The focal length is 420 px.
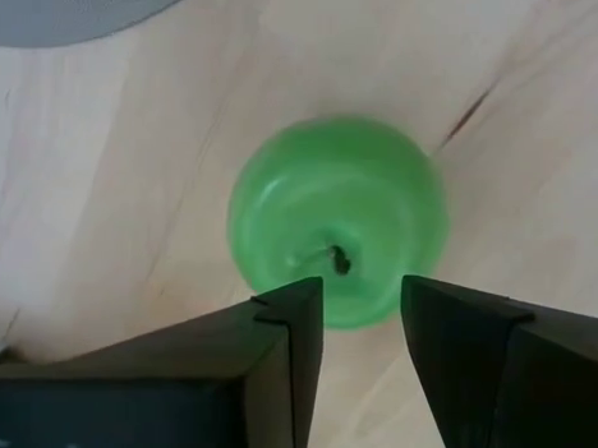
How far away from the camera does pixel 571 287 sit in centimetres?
18.7

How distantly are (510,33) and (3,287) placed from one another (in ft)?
0.988

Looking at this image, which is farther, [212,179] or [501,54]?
[212,179]

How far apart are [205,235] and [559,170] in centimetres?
16.9

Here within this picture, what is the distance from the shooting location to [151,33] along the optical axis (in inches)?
7.33

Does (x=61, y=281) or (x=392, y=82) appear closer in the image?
(x=392, y=82)

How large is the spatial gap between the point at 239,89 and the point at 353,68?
0.052m

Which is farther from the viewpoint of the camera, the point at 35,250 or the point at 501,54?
the point at 35,250

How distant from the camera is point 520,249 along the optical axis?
186mm

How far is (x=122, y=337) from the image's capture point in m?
0.252

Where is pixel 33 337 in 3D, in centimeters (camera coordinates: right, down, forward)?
(-16.6, 7.2, 26.7)

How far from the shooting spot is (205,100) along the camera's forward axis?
19.2 centimetres

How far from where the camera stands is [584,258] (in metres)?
0.181

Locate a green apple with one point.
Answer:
[337, 217]

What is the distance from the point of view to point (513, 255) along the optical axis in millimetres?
187

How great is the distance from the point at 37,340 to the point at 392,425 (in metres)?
0.226

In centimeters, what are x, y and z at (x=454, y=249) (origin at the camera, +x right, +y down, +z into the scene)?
(7.4, 1.2, 19.2)

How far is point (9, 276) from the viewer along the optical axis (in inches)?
9.93
